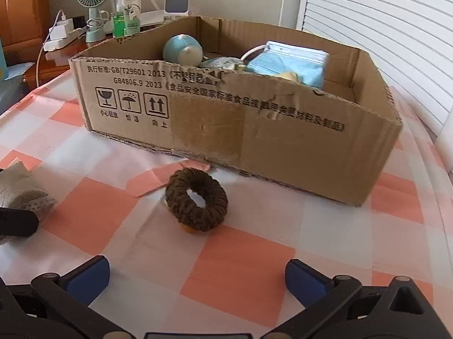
Input: Would shifting the teal round toy a little to the left in the picture bring it closer to the blue face mask there?
Output: no
Input: If the photo were a map with north at the top, would the blue face mask be south of the brown scrunchie?
Output: no
Input: Would a depth camera at this viewpoint give the brown scrunchie a lesser depth reading than the teal round toy?
Output: yes
Input: With x increasing to the right across the image, is the x-coordinate of the brown scrunchie less than that of the blue face mask?
Output: yes
Input: Which side border of the image, right or left, has more space between it and the cardboard box at <328, 141>?
Output: left
